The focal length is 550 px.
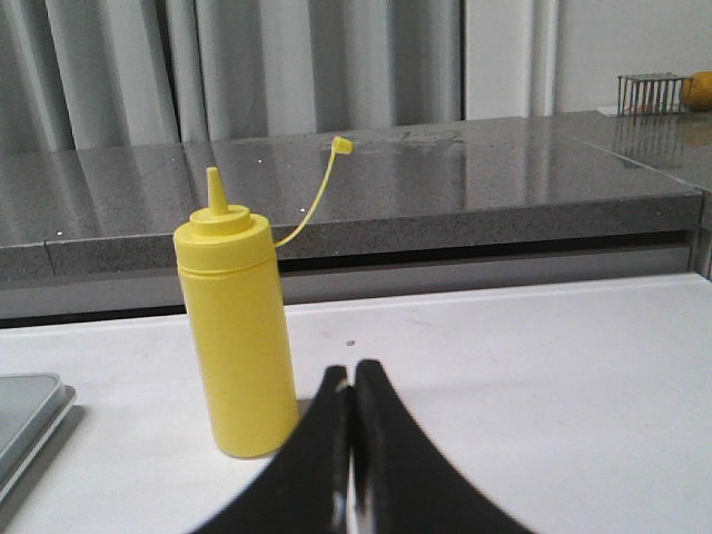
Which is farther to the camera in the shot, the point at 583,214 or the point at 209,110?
the point at 209,110

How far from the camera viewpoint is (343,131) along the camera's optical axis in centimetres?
118.8

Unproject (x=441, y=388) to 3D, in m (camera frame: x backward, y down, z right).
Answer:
(-0.456, 0.112, 0.074)

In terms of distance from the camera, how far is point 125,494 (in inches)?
14.81

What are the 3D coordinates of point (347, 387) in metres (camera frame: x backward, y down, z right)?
(-0.100, 0.024, -0.001)

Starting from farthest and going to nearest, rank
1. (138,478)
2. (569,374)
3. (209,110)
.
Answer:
1. (209,110)
2. (569,374)
3. (138,478)

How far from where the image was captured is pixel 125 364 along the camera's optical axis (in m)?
0.52

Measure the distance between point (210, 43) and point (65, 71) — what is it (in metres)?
0.30

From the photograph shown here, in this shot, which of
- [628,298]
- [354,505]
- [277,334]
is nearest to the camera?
[354,505]

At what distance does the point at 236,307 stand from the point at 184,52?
93.3 cm

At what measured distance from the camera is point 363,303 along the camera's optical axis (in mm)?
600

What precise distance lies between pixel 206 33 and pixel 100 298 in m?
0.69

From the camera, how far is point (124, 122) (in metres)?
1.19

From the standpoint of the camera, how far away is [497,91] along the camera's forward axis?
1.15 meters

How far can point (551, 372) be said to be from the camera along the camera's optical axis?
466 millimetres

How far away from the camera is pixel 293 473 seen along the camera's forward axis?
0.07 m

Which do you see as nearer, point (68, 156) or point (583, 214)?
point (583, 214)

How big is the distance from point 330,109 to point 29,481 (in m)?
0.95

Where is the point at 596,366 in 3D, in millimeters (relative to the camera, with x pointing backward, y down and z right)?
(-469, 95, 208)

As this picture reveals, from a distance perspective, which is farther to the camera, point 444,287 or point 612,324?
point 444,287

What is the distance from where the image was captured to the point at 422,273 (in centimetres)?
60.9

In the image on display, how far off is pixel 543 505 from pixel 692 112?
999mm

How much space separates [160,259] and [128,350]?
0.10m
